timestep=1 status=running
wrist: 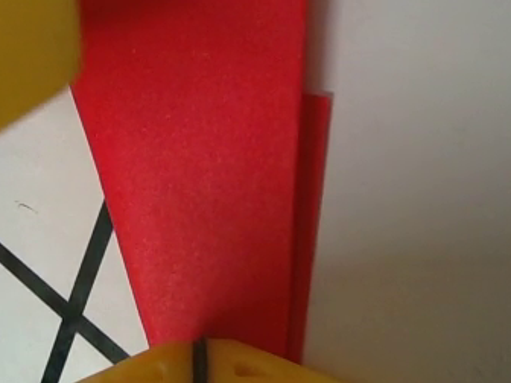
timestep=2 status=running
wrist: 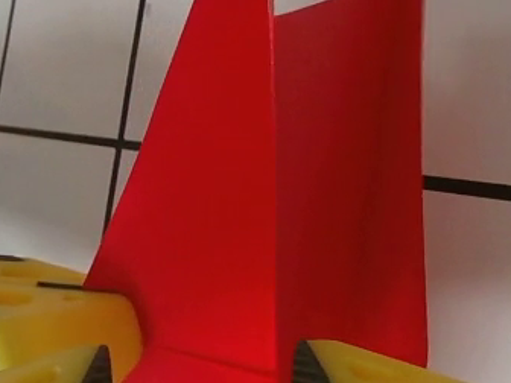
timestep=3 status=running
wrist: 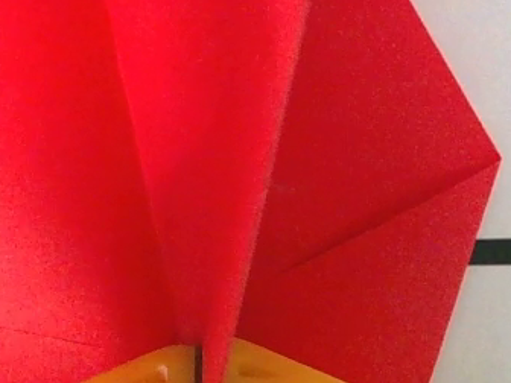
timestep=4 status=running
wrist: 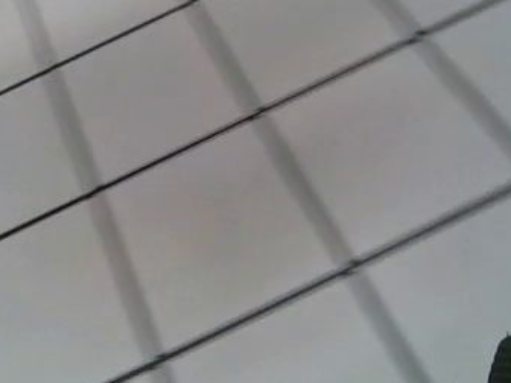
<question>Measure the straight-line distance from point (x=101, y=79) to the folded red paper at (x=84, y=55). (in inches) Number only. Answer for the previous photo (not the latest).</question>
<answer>0.2</answer>
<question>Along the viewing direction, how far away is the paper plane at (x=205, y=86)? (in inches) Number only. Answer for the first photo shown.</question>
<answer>3.4</answer>
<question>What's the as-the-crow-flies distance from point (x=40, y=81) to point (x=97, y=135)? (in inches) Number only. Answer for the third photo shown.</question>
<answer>0.5</answer>
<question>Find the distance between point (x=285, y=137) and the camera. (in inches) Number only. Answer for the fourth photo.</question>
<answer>12.9</answer>
